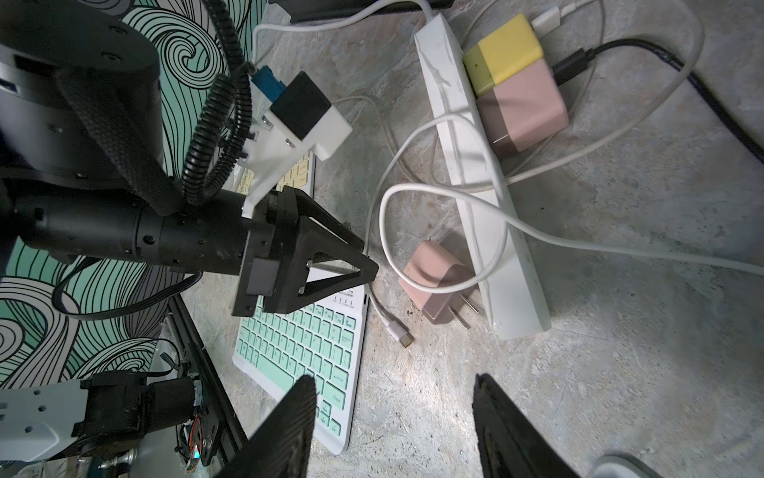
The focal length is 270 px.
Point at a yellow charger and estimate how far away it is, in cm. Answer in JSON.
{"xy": [507, 50], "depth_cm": 18.1}
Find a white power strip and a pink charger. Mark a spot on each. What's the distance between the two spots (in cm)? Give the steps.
White power strip: at (513, 296), depth ≈ 13.9 cm
Pink charger: at (523, 112), depth ≈ 16.7 cm
Offset in the image plane ≈ 10.3 cm
Depth offset = 16.7 − 13.9 = 2.8 cm
Straight-line distance = √(offset in the image plane² + depth offset²) = √(10.3² + 2.8²) = 10.7 cm
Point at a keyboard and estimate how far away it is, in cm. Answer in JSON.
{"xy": [308, 341], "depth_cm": 29.6}
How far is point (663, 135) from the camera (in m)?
0.144
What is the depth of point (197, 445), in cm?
39.2
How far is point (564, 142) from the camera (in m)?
0.173
